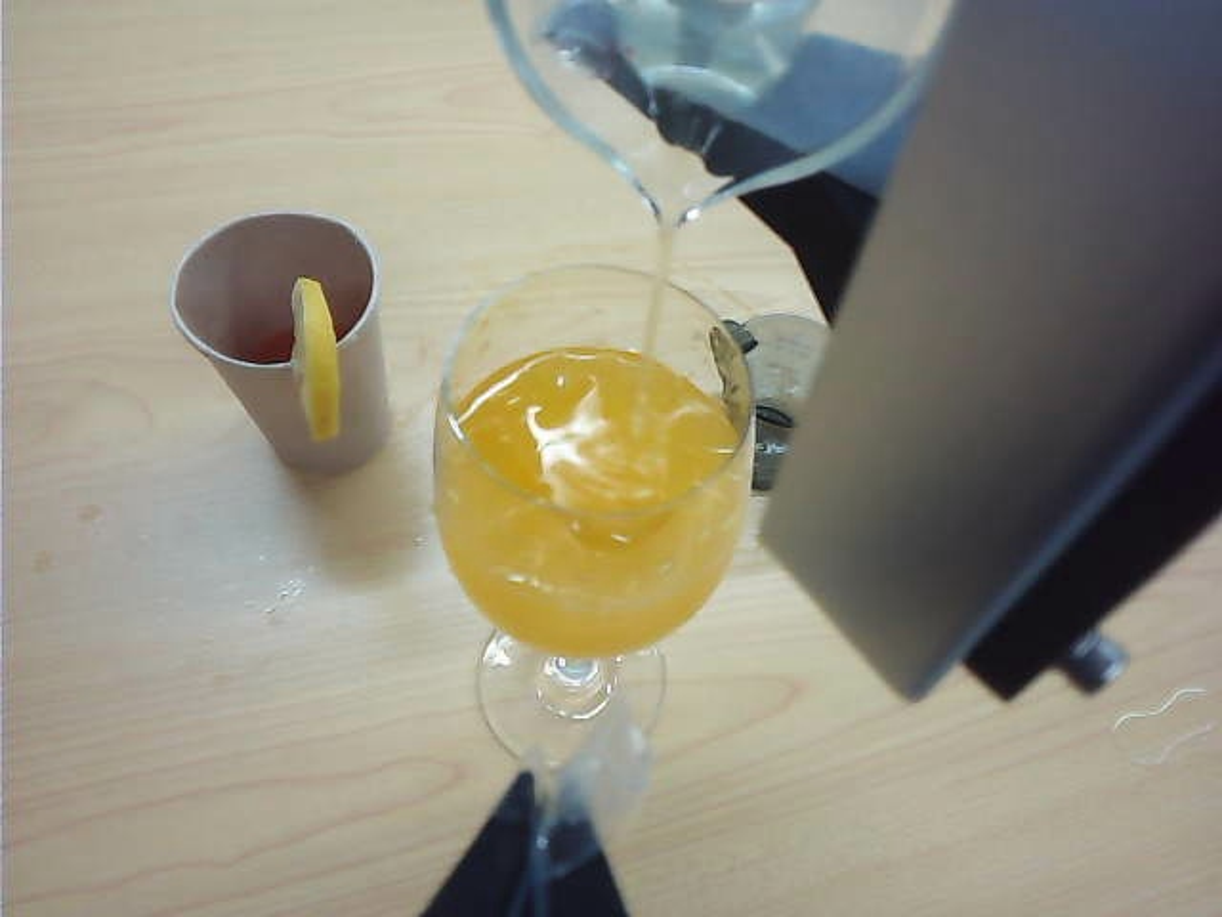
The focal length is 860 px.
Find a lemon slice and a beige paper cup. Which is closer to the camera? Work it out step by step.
Lemon slice: pixel (316, 354), depth ~ 27.1 cm
Beige paper cup: pixel (231, 300), depth ~ 34.7 cm
Comparison: 27.1 < 34.7
Answer: lemon slice
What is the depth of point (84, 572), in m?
0.350
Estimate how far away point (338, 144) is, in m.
0.489
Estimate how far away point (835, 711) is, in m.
0.346
